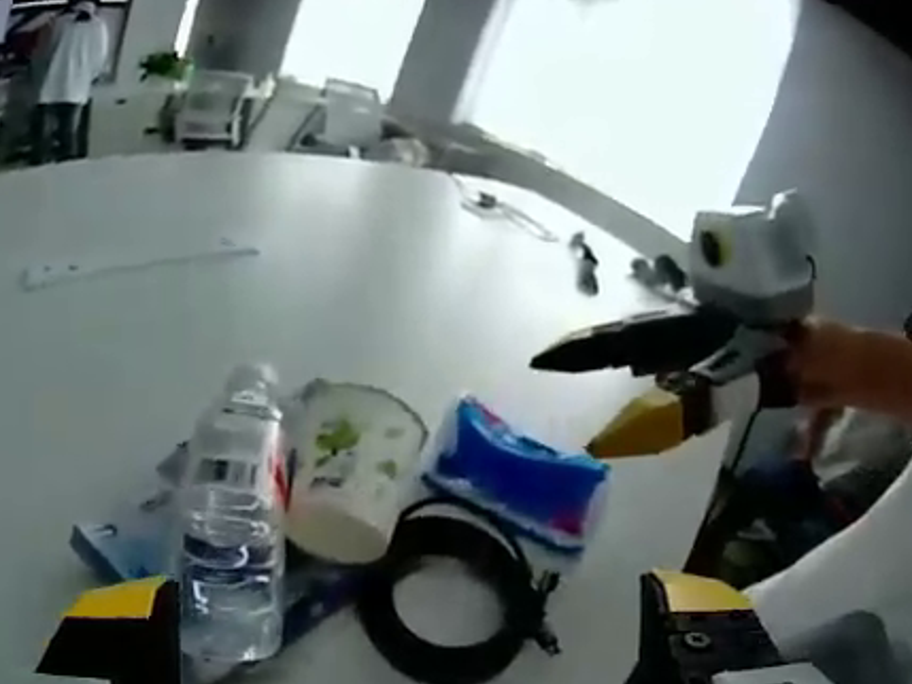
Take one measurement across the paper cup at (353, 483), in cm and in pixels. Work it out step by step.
Real size ≈ 9.8 cm
Opposite edges: (347, 564), (361, 384)
Apparent size = sqrt((361 - 347)^2 + (564 - 384)^2) = 181 px
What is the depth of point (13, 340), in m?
0.284
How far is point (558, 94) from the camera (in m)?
2.000
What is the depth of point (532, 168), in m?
2.226
